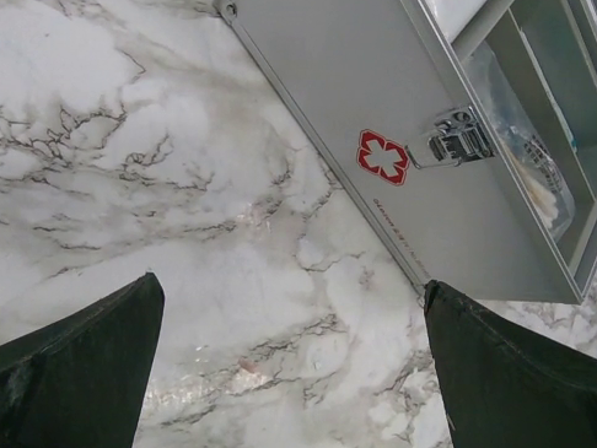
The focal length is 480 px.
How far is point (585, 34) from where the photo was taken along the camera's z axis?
319 millimetres

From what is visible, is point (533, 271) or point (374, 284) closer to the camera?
point (533, 271)

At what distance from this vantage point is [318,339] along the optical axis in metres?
0.31

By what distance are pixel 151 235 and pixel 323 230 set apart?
114 millimetres

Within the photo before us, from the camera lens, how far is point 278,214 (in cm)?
29.7

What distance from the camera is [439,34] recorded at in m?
0.21

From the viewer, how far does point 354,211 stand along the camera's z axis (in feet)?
1.10

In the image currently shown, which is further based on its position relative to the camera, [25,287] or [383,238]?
[383,238]

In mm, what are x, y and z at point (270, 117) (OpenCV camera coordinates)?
(-17, -66, 300)

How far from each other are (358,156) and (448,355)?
19.0cm

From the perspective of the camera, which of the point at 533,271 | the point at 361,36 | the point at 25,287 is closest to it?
the point at 25,287

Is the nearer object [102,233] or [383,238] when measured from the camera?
[102,233]

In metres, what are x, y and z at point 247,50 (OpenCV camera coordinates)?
(-0.031, -0.105, 0.293)

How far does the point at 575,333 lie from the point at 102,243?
1.628ft

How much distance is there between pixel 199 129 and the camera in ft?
0.89

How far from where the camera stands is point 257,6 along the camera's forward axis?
0.26 meters

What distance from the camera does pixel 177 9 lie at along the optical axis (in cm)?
26.8

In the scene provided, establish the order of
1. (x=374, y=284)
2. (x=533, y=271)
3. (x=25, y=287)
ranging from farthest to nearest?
1. (x=374, y=284)
2. (x=533, y=271)
3. (x=25, y=287)

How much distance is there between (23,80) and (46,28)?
0.092ft

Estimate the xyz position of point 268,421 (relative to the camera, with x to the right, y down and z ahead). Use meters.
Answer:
(-0.018, 0.116, 0.281)

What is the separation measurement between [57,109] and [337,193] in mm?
174

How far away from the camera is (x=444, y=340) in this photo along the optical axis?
127 millimetres

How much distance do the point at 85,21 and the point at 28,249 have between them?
0.376 feet
